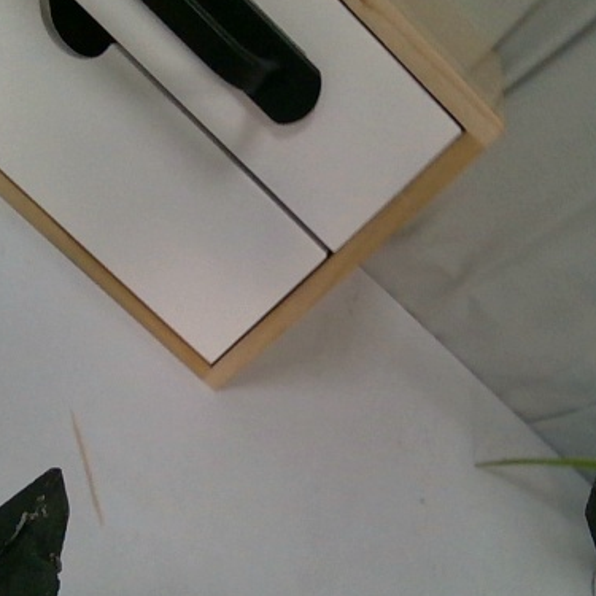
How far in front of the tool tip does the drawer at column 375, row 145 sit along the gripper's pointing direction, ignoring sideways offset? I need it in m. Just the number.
0.201
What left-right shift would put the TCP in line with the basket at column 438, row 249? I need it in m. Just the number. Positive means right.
can't see any basket
